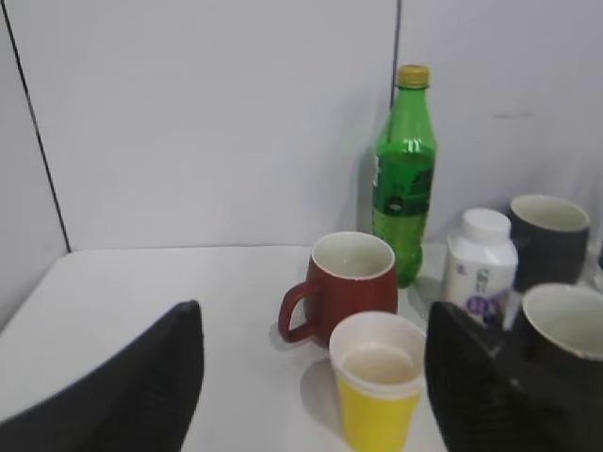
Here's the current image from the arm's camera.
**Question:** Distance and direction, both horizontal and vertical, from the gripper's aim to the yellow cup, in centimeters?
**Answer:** 5.4 centimeters to the right / 15.4 centimeters down

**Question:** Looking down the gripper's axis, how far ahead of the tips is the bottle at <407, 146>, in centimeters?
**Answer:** 35.1 centimeters

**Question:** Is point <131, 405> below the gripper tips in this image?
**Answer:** yes

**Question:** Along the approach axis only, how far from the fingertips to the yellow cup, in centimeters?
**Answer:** 20.1 centimeters

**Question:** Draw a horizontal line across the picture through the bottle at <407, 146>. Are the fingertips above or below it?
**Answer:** below

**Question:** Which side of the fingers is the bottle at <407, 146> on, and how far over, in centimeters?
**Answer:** 9.9 centimeters to the right

